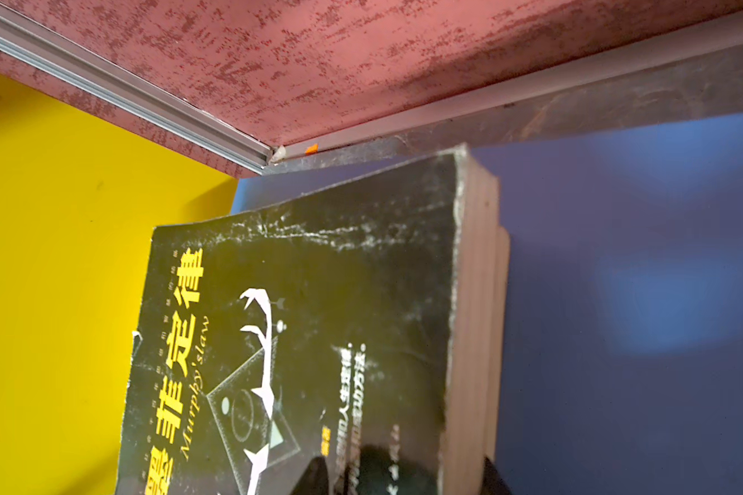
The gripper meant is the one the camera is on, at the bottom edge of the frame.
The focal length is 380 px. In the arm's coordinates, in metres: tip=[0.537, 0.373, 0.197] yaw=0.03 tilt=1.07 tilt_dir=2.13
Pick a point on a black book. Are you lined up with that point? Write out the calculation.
Black book: at (318, 338)
Going straight down, the gripper lands at: (387, 482)
Gap right in the picture ~ -0.009 m
Gap up in the picture ~ 0.032 m
Picture right, in the arm's axes = (cos(yaw), sin(yaw)) = (cos(0.03), sin(0.03)) = (1.000, 0.030)
Picture up, in the arm's axes = (-sin(yaw), cos(yaw)) = (-0.030, 1.000)
Move = gap right * picture right + gap up * picture up = -0.009 * (1.000, 0.030) + 0.032 * (-0.030, 1.000) = (-0.010, 0.032) m
Target = tip + move = (0.537, 0.373) + (-0.010, 0.032) = (0.527, 0.405) m
Length of the move = sqrt((-0.010)**2 + 0.032**2) = 0.034 m
Lined up (within 0.02 m)? 0.034 >= 0.02, so no
